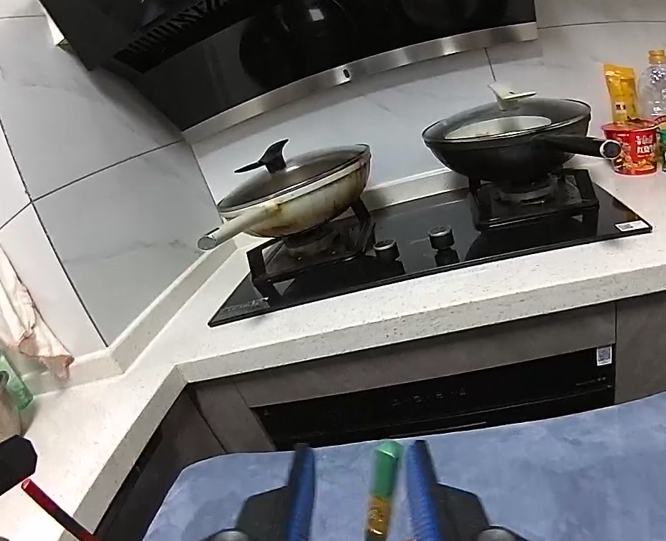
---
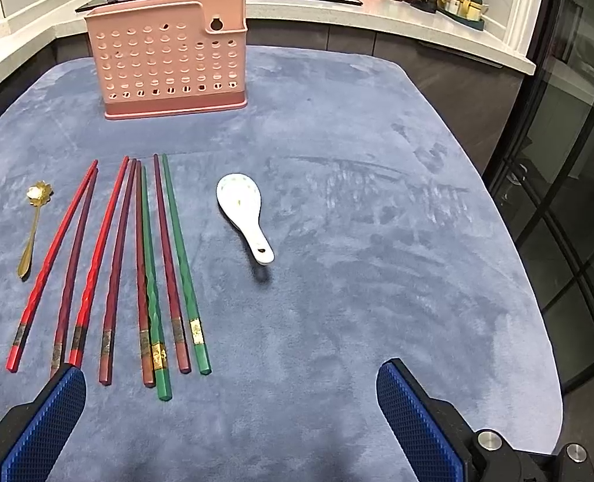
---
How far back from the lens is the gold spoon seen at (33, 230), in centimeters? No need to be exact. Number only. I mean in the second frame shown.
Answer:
27
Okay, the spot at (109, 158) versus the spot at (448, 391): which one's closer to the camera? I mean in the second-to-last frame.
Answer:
spot at (448, 391)
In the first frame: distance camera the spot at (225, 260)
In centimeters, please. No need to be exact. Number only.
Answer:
116
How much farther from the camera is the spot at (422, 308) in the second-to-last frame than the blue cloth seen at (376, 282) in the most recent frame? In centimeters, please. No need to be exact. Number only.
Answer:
29
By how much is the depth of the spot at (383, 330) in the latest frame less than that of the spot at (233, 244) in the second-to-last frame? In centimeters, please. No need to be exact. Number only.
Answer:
98
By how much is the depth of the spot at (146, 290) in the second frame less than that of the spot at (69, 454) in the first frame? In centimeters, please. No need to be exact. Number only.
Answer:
29
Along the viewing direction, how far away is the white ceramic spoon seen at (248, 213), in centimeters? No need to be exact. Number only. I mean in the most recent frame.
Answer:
30
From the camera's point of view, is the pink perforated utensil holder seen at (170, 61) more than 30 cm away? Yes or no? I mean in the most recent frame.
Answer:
yes
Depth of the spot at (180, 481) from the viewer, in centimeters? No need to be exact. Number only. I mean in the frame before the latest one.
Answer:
49
